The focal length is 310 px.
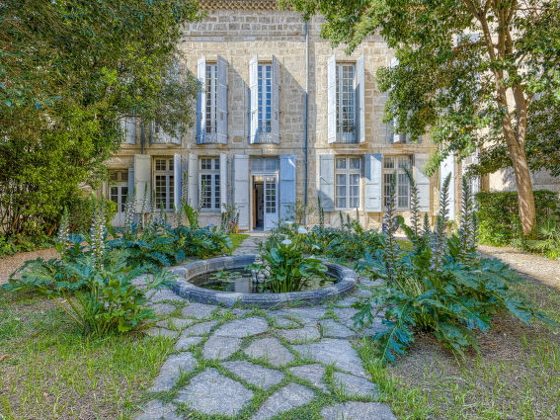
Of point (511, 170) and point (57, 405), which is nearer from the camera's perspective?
point (57, 405)

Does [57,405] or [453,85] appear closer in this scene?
[57,405]

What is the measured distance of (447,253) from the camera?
2.31 metres

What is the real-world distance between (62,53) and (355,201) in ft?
28.2

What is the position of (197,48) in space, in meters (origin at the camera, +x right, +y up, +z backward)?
(-2.71, 5.20, -9.66)

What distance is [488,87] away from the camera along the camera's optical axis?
257 inches

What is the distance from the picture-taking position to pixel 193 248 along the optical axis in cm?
464

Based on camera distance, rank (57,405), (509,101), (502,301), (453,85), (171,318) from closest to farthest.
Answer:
(57,405)
(502,301)
(171,318)
(453,85)
(509,101)

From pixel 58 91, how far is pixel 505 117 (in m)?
7.21

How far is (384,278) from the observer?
2290 millimetres

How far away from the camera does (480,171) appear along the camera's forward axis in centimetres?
717

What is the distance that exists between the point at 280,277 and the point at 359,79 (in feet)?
27.7

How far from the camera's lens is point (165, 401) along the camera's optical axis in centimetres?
142

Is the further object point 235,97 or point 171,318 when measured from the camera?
point 235,97

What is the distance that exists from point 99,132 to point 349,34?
5.30m

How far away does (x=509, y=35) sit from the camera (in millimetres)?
5665

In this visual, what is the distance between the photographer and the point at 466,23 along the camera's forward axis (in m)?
5.90

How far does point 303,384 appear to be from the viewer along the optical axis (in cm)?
161

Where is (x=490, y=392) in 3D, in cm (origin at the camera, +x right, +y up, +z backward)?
(102, -89, -158)

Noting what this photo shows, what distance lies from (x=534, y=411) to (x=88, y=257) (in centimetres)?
284

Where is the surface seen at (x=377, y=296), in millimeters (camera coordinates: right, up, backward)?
(594, -535, -1951)

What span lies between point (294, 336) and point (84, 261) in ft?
5.56

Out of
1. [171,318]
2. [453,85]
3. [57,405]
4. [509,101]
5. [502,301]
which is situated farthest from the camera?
[509,101]
